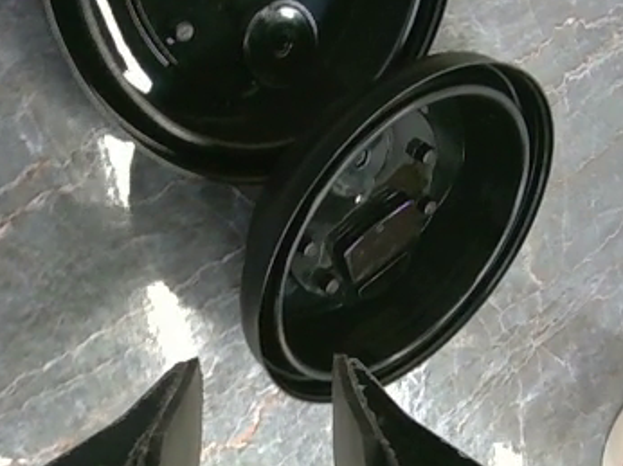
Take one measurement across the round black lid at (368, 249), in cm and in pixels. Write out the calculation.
Actual size ≈ 8.6 cm
Opposite edges: (253, 346), (545, 100)
Apparent size = √((545 − 253)² + (346 − 100)²) = 382 px
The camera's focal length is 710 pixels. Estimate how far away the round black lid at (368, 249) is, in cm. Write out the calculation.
Distance = focal length × actual size / apparent size = 710 × 8.6 / 382 = 16.0 cm
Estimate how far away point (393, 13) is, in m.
0.151
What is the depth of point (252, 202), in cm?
17.7
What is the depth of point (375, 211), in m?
0.174
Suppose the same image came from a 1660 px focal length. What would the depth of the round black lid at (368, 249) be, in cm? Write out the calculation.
Distance = focal length × actual size / apparent size = 1660 × 8.6 / 382 = 37.4 cm
